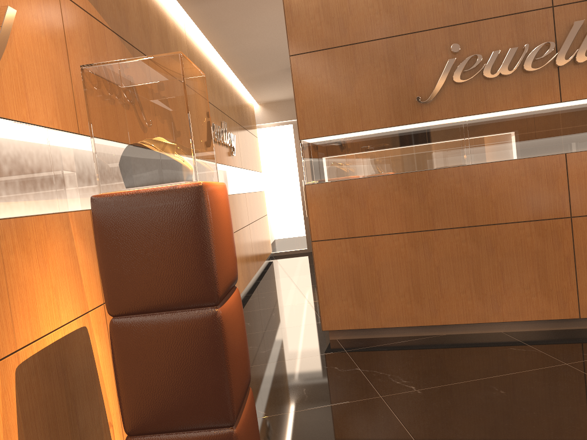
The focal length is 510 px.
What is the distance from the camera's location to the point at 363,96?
14.4 ft

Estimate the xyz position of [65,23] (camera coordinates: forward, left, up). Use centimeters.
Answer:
(268, 121, 104)

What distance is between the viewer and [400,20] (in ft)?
14.0

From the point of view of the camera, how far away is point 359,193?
14.7ft

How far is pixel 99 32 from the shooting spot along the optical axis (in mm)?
3122

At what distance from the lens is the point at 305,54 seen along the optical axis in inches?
176

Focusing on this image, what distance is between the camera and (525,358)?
370 centimetres

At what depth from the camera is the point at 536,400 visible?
3034 mm

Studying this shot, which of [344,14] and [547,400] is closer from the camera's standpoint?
[547,400]

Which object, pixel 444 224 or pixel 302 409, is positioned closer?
pixel 302 409

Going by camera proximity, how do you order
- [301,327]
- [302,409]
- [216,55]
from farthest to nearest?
1. [216,55]
2. [301,327]
3. [302,409]

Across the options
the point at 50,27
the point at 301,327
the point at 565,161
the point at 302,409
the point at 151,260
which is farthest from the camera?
the point at 301,327

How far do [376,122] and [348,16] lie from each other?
0.94m

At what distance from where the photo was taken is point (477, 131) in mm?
4198

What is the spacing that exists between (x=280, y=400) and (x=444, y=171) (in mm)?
2282

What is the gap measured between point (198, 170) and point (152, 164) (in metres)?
0.18

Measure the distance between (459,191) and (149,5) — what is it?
302 centimetres

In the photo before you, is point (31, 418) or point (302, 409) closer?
point (31, 418)

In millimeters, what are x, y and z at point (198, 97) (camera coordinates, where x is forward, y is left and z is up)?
(2141, 400, 515)

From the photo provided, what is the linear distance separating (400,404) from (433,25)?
9.79 feet

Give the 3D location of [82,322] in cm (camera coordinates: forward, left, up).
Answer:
(250, 104, -51)

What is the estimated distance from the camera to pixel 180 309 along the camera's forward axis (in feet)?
6.52

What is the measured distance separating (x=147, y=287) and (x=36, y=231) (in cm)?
63
